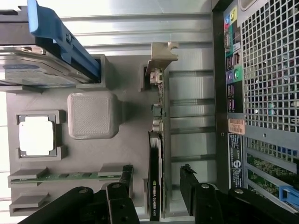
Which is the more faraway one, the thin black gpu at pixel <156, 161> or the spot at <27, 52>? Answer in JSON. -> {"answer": "thin black gpu at pixel <156, 161>"}
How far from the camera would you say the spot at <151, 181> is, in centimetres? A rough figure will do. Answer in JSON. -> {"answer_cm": 18}
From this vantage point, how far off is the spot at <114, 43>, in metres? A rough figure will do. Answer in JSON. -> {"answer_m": 0.25}
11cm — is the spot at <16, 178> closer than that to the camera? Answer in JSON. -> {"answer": false}
